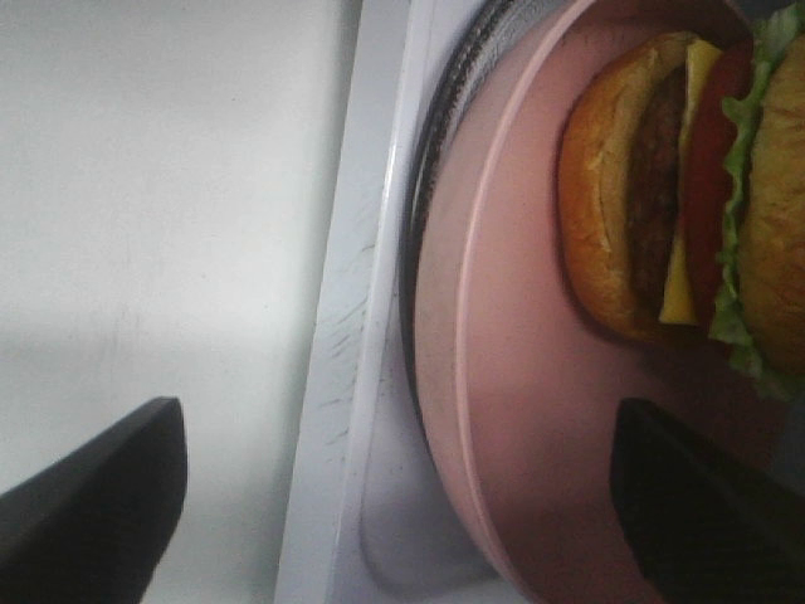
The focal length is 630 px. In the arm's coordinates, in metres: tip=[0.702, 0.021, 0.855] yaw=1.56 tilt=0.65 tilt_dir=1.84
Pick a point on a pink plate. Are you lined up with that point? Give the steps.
Pink plate: pixel (503, 417)
Spot straight below the gripper: (210, 327)
Gap right in the image ≈ 0.072 m
Gap up in the image ≈ -0.028 m
Image right, in the arm's axes = (cos(yaw), sin(yaw)) = (cos(1.56), sin(1.56)) = (0.011, 1.000)
Image up, in the arm's axes = (-sin(yaw), cos(yaw)) = (-1.000, 0.011)
Move = gap right · image right + gap up · image up = 0.072 · (0.011, 1.000) + (-0.028) · (-1.000, 0.011) = (0.029, 0.072) m
Target = tip + move = (0.702, 0.021) + (0.029, 0.072) = (0.731, 0.093) m
Length of the move = √(0.029² + 0.072²) = 0.078 m
Lined up (within 0.02 m)? 0.078 ≥ 0.02, so no
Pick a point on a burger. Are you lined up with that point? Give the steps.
Burger: pixel (654, 189)
Spot straight below the gripper: (210, 327)
Gap right in the image ≈ 0.103 m
Gap up in the image ≈ 0.044 m
Image right, in the arm's axes = (cos(yaw), sin(yaw)) = (cos(1.56), sin(1.56)) = (0.011, 1.000)
Image up, in the arm's axes = (-sin(yaw), cos(yaw)) = (-1.000, 0.011)
Move = gap right · image right + gap up · image up = 0.103 · (0.011, 1.000) + 0.044 · (-1.000, 0.011) = (-0.043, 0.103) m
Target = tip + move = (0.702, 0.021) + (-0.043, 0.103) = (0.659, 0.124) m
Length of the move = √((-0.043)² + 0.103²) = 0.112 m
Lined up (within 0.02 m)? 0.112 ≥ 0.02, so no
